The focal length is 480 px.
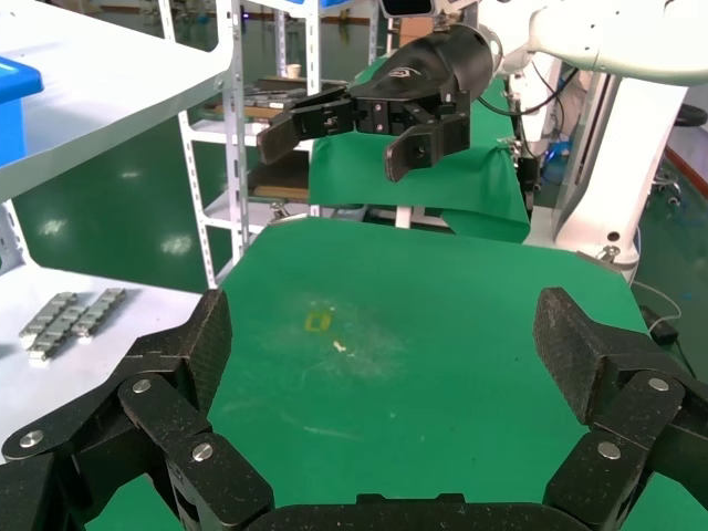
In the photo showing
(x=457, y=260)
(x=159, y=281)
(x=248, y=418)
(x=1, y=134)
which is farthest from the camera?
(x=159, y=281)

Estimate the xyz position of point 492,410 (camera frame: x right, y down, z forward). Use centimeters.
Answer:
(15.1, 15.8, 52.2)

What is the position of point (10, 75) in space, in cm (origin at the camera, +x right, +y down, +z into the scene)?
(-22.9, -12.7, 31.7)

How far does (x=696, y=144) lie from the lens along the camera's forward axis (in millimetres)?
3392

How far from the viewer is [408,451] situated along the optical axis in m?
0.47

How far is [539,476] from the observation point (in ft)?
1.50

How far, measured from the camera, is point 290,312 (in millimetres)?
635

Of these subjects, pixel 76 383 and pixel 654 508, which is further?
pixel 76 383

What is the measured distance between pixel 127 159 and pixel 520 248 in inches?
120.68

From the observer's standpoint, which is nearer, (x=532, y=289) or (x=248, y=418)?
(x=248, y=418)

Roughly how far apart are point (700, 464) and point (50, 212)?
2.99m

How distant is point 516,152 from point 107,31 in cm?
113.9

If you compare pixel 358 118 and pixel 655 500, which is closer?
pixel 358 118

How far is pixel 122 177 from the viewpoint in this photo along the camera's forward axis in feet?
9.71

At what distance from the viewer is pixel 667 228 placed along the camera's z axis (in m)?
2.90

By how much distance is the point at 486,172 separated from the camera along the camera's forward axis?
1.34 m

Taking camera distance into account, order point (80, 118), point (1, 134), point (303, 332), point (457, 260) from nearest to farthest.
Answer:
point (1, 134) < point (80, 118) < point (303, 332) < point (457, 260)

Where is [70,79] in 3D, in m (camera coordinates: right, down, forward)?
(-0.295, -0.194, 0.496)

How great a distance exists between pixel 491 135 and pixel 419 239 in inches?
27.05

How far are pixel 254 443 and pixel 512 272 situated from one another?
47.6cm

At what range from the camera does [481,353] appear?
1.960ft

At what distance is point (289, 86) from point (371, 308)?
1.40 m

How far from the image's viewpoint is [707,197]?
10.628ft
